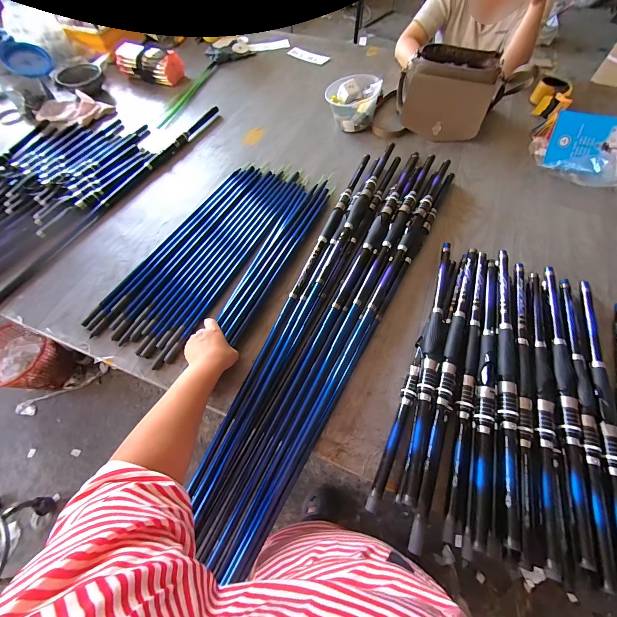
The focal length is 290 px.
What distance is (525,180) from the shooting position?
2.637 feet

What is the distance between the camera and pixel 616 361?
0.55 meters

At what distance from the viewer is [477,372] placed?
1.667ft

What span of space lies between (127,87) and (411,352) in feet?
4.43

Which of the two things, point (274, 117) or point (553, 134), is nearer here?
point (553, 134)

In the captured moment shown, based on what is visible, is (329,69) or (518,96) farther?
(329,69)

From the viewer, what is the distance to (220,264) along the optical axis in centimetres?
67.8

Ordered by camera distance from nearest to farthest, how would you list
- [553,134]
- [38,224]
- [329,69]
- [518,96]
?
[38,224] < [553,134] < [518,96] < [329,69]

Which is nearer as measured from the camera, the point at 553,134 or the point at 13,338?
the point at 553,134

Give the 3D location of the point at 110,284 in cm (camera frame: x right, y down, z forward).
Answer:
(-44.9, -5.4, 65.0)

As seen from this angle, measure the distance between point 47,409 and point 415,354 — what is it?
1.50 m

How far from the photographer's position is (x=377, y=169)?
0.76m

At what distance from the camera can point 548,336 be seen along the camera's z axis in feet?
1.78

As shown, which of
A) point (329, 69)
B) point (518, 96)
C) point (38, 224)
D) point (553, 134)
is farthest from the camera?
point (329, 69)

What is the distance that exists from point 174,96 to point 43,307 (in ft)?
2.87

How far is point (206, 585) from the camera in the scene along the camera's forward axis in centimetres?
23.1

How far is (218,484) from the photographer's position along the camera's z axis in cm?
46.2

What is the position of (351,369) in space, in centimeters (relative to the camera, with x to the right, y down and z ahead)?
(8.2, 11.7, 55.3)

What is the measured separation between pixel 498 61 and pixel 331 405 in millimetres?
1042

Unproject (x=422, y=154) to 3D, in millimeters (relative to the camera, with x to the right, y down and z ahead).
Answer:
(334, -451, 843)

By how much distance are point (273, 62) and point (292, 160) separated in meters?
0.60

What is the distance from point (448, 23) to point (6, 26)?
1620 mm

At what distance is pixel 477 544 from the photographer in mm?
396
